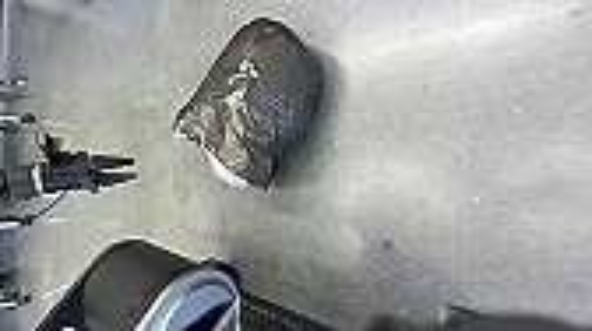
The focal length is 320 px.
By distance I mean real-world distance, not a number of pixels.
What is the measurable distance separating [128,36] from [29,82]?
1.43m

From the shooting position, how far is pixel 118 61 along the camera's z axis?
1.36 meters

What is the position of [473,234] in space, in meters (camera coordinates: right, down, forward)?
(0.301, 0.115, 0.534)

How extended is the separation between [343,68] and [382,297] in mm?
477

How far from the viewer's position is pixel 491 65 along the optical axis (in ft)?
1.74

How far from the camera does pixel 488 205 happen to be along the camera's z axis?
1.718ft

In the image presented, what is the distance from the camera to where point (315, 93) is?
2.176 feet

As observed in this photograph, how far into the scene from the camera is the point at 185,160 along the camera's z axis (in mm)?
1032

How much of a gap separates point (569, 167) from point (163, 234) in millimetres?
1087

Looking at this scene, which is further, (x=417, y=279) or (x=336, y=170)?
(x=336, y=170)

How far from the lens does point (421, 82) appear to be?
59.7 cm

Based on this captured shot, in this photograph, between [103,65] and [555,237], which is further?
[103,65]

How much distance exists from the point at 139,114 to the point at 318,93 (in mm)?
829

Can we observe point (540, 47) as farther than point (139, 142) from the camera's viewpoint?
No

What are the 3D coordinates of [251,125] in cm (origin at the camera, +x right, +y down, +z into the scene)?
(-8.2, -7.8, 60.9)

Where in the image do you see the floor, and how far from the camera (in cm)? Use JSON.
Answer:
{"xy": [442, 195], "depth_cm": 56.6}

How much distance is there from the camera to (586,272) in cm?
44.9

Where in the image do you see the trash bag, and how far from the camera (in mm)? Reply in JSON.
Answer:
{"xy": [266, 107], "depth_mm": 610}

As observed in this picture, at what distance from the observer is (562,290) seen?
46.4cm
